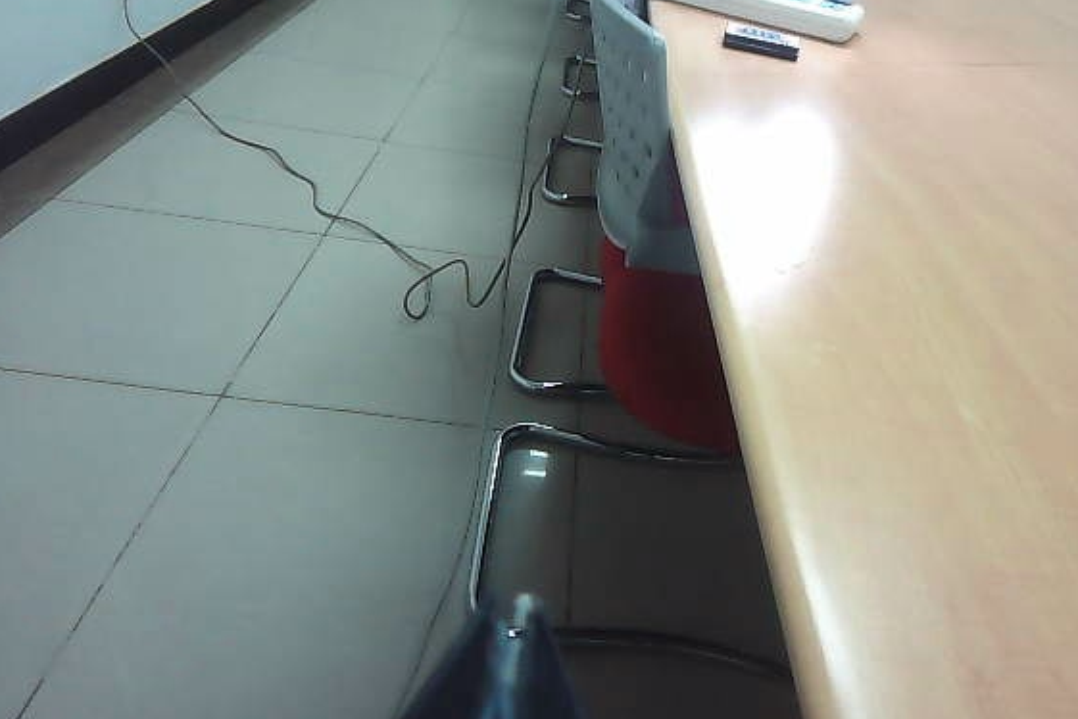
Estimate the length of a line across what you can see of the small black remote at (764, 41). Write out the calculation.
Physical size ≈ 8.1 cm
Edges: (725, 34), (799, 49)
Size in pixels = √((799 - 725)² + (49 - 34)²) = 76 px
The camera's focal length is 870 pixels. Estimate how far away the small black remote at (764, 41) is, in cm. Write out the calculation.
Depth = focal length × physical size / size in pixels = 870 × 8.1 / 76 = 92.7 cm
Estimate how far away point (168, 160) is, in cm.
218.9
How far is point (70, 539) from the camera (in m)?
1.18
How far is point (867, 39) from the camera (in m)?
1.08
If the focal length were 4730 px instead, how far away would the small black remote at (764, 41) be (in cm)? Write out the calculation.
Depth = focal length × physical size / size in pixels = 4730 × 8.1 / 76 = 504.1 cm
